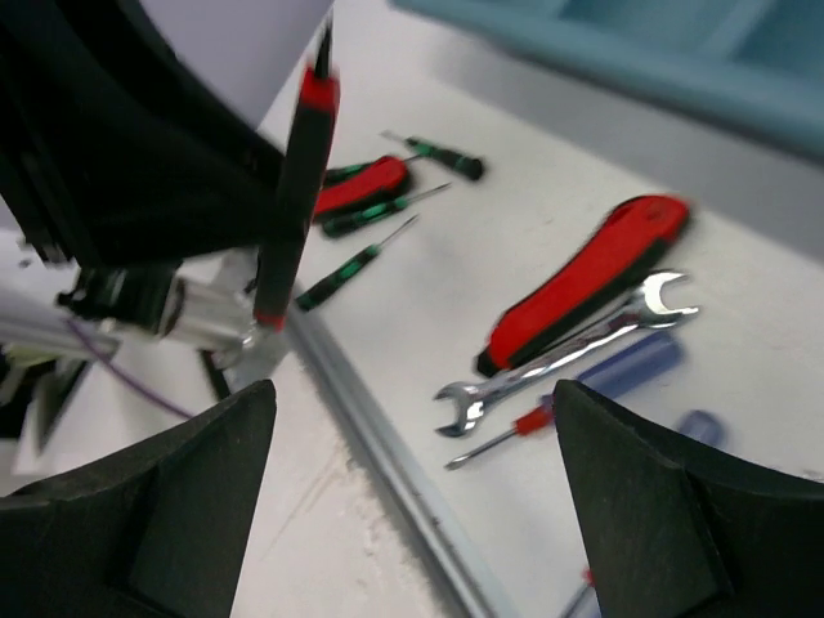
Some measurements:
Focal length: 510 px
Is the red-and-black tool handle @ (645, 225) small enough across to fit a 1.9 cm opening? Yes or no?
no
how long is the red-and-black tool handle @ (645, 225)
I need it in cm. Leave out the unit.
15.2
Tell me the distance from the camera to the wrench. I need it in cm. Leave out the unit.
28.0
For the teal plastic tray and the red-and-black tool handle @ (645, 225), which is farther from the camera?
red-and-black tool handle
